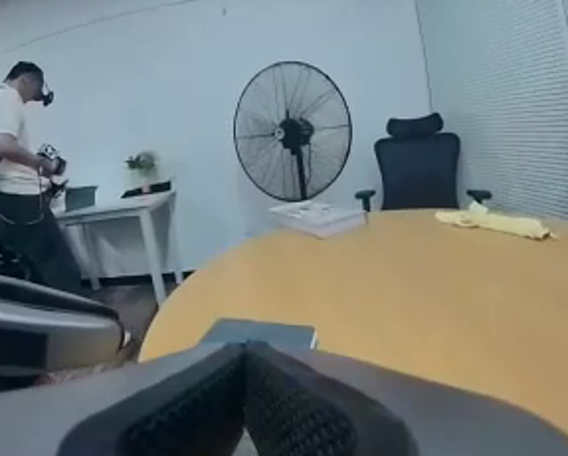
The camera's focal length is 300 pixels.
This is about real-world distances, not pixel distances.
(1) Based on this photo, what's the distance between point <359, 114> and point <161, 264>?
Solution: About 1.89 metres.
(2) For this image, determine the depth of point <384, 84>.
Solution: About 1.98 metres.
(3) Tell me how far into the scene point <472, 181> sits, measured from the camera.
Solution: About 1.63 metres.
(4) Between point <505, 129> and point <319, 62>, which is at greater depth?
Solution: Point <319, 62>.
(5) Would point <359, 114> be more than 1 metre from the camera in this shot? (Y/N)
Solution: Y.
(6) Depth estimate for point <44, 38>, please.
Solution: About 1.64 metres.
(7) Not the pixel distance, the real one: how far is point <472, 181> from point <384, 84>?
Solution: About 0.92 metres.
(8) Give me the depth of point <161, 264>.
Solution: About 2.24 metres.
